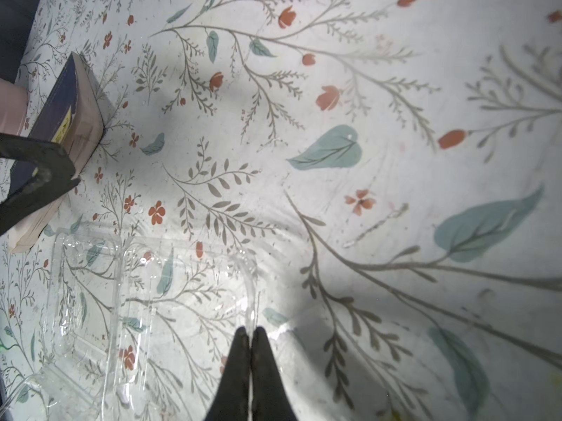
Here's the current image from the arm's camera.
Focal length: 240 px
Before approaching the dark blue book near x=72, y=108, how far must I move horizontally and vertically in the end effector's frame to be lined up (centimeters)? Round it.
It's 17 centimeters to the left and 7 centimeters up in the gripper's frame.
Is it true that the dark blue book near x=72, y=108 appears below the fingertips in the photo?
No.
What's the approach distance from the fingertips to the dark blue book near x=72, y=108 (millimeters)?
Around 170 millimeters to go.
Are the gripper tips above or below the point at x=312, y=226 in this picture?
In the picture, the gripper tips are below the point at x=312, y=226.
